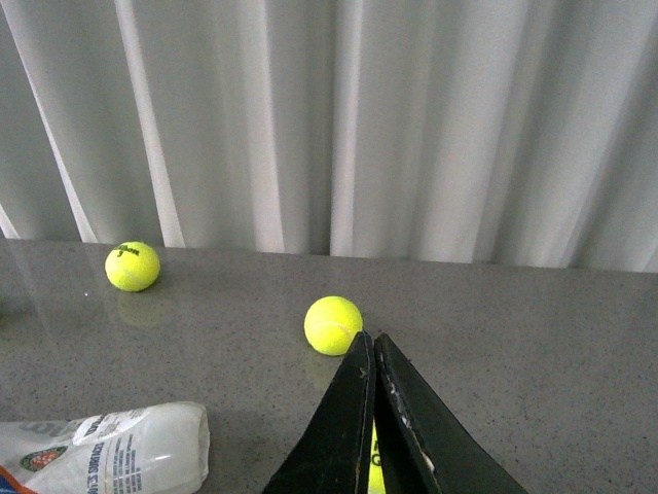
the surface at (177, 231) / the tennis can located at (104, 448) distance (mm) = 432
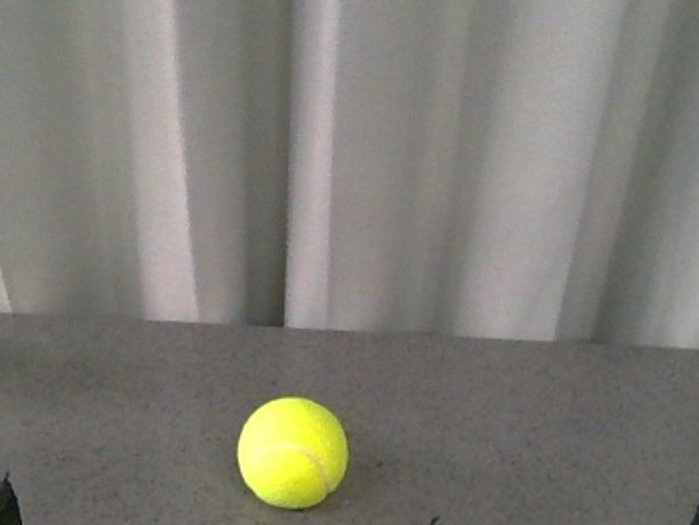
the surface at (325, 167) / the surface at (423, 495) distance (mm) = 260
